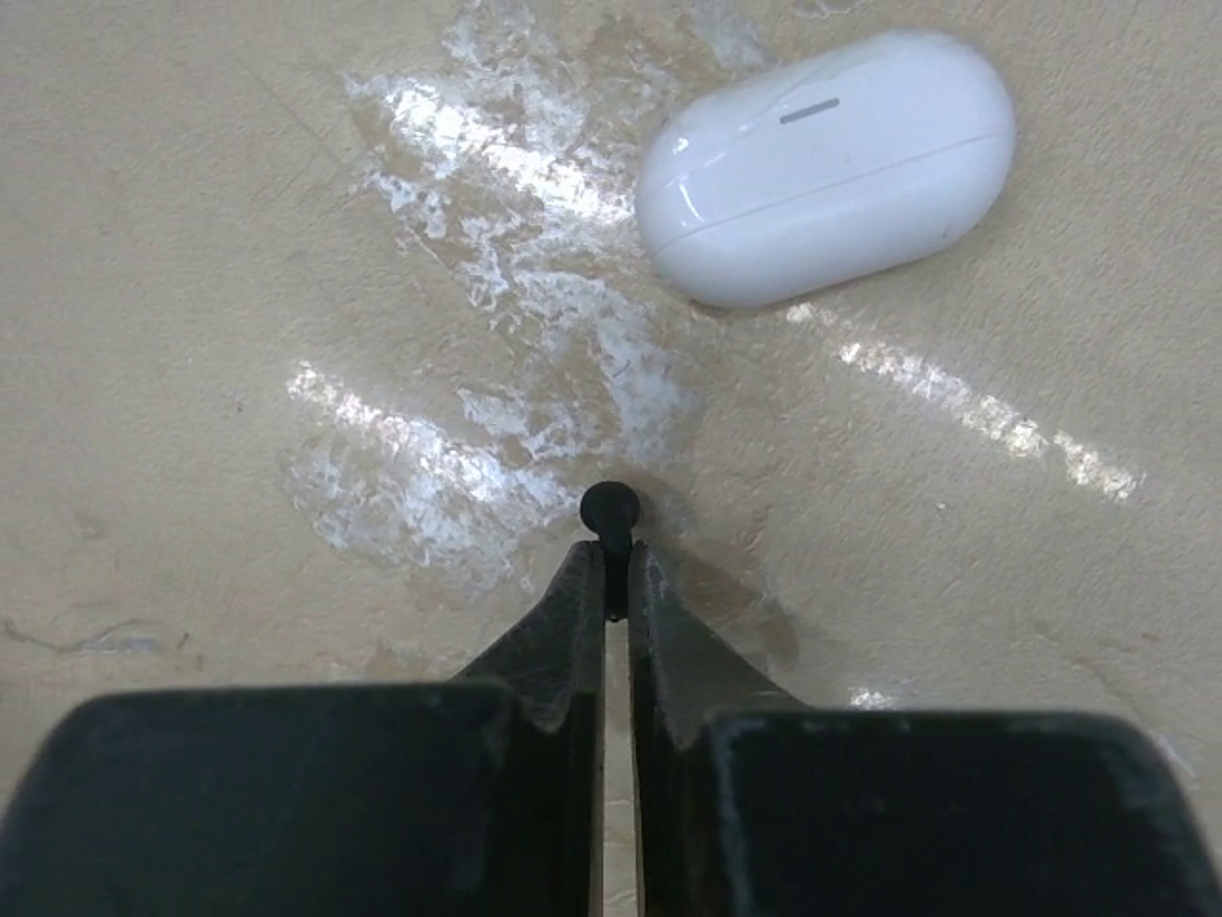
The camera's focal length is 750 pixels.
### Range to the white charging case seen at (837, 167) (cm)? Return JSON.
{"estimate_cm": 12.6}

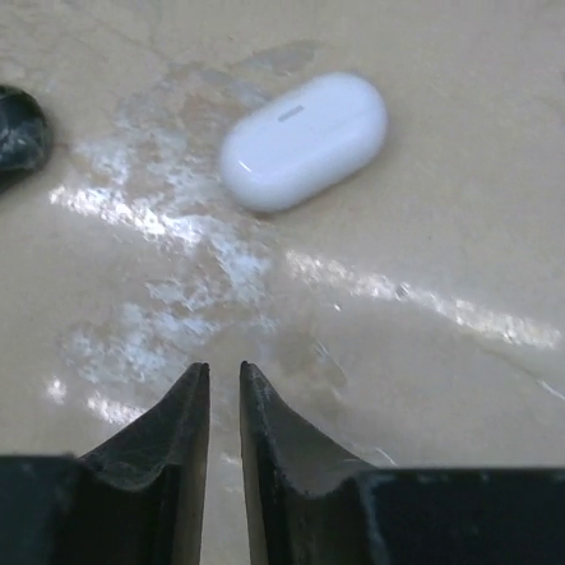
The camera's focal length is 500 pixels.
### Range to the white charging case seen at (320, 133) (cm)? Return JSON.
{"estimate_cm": 18.2}

